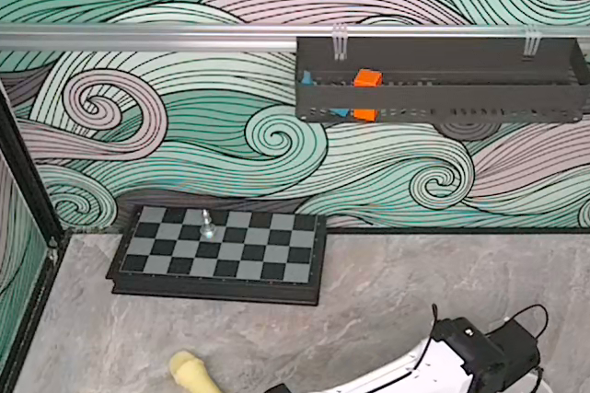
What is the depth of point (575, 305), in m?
1.127
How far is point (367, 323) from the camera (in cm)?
110.5
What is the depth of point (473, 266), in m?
1.187
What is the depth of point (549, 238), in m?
1.229
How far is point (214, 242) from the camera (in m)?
1.179
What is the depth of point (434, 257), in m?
1.209
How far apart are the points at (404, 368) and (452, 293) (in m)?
0.527
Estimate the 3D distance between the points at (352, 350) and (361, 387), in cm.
43.8
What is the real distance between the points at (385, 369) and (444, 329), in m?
0.094
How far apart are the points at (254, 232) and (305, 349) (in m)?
0.256
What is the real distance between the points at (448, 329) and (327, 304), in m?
0.449
